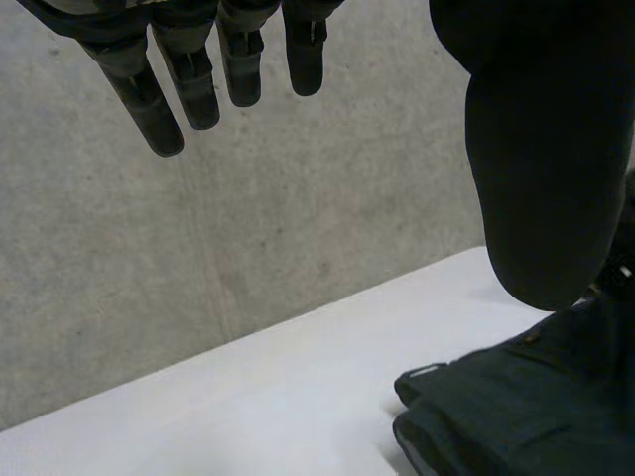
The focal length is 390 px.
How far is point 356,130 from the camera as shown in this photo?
774mm

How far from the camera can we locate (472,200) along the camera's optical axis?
95.4 cm

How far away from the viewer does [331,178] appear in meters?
0.757

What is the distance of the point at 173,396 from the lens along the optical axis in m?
0.537

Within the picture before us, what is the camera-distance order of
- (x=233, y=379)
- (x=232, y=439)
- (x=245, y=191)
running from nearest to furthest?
(x=232, y=439), (x=233, y=379), (x=245, y=191)

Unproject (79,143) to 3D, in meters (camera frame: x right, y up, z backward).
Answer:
(-0.341, 0.140, -0.552)

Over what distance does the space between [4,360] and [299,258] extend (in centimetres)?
46.6

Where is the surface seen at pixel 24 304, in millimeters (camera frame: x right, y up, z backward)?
(-410, -89, -538)

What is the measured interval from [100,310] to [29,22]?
406 mm

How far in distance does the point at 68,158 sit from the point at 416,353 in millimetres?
554

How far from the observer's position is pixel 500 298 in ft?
2.084

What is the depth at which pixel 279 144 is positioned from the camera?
0.698m

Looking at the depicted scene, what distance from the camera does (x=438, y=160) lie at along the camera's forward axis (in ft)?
2.906

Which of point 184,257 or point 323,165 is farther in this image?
point 323,165

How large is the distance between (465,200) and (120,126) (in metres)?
0.750

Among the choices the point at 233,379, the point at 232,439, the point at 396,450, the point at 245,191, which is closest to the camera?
the point at 396,450

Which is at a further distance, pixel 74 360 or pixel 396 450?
pixel 74 360

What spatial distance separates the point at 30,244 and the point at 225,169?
30.0cm

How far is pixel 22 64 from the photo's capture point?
1.682ft

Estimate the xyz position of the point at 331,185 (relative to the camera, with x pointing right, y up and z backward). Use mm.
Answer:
(26, 108, -759)

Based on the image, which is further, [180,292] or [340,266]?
[340,266]

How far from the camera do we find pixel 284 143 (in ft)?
2.307

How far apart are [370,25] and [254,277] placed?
21.35 inches
